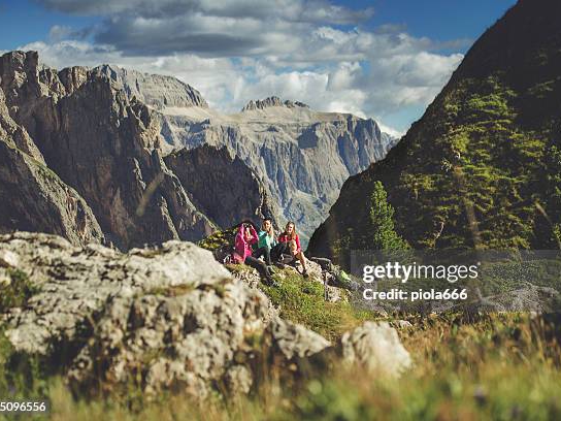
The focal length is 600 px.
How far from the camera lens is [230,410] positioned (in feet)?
19.3

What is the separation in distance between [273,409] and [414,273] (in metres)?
51.3

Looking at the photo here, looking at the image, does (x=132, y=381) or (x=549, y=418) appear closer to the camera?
(x=549, y=418)

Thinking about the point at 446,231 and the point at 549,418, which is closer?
the point at 549,418

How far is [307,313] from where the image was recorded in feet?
76.0

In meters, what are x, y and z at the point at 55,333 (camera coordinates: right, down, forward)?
(-2.77, 1.52, 7.42)

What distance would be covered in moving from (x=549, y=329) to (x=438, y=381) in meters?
2.80

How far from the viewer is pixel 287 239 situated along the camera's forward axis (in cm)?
2547

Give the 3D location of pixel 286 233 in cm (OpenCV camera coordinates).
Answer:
(24, 98, 2506)

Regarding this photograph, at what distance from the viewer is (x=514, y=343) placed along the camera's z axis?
6731mm

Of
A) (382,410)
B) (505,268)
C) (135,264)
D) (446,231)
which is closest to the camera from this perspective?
(382,410)

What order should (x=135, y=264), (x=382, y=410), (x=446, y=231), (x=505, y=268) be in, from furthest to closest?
(x=446, y=231) > (x=505, y=268) > (x=135, y=264) > (x=382, y=410)

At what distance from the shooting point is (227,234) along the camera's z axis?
3975cm

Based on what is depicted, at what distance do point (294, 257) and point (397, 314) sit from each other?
588cm

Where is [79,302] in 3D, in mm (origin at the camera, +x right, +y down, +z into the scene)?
(-2622, 1208, 7870)

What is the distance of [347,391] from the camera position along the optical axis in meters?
4.73

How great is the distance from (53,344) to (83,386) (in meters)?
1.01

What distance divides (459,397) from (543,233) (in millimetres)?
75251

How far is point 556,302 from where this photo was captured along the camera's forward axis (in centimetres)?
951

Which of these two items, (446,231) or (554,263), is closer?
(554,263)

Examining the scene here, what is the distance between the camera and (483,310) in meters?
18.8

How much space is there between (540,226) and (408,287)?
114 feet

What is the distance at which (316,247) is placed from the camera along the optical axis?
255 ft
